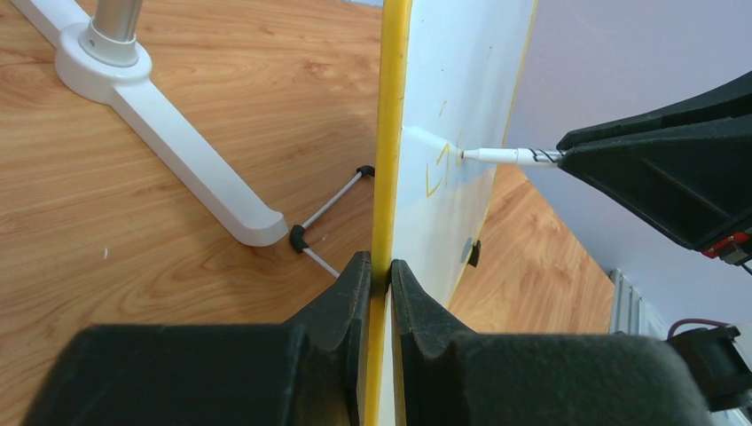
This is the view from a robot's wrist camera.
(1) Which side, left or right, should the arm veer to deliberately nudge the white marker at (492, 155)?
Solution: right
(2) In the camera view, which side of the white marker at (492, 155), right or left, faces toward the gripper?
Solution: left
